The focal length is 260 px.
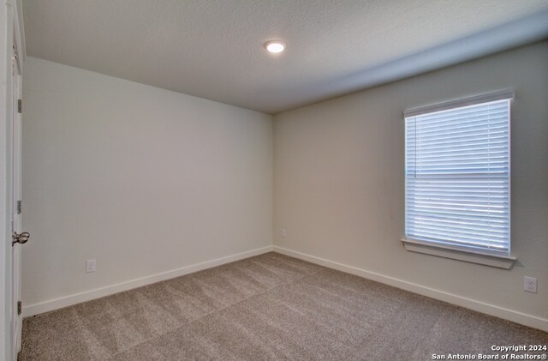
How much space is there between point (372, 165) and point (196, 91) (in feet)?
7.95

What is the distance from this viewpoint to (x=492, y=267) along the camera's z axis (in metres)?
2.39

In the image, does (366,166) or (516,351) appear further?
(366,166)

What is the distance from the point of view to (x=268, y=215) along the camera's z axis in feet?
14.9

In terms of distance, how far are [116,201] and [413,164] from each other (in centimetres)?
333

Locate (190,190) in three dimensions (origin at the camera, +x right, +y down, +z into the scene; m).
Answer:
(-1.12, 0.14, 3.49)

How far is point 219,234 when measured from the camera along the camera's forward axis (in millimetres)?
3812

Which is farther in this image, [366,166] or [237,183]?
[237,183]

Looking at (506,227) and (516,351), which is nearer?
(516,351)

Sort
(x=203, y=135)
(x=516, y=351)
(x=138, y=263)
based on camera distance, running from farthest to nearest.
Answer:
1. (x=203, y=135)
2. (x=138, y=263)
3. (x=516, y=351)

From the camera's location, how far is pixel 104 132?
2.78 meters

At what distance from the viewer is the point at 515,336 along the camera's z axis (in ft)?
6.81

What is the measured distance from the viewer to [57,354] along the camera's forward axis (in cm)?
187

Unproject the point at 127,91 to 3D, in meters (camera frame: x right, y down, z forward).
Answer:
(-1.66, -1.01, 2.94)

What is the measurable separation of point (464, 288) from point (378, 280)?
87 cm

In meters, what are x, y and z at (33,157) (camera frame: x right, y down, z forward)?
(-2.22, -0.21, 2.40)

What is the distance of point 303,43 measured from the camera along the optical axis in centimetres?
216

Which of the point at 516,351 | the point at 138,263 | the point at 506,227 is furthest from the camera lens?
the point at 138,263

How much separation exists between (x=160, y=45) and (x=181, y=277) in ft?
8.65

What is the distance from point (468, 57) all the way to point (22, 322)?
4.63 meters

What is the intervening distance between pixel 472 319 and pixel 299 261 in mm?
2142

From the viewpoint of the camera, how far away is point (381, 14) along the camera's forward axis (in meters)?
1.80

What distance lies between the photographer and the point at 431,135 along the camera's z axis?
2.75 m
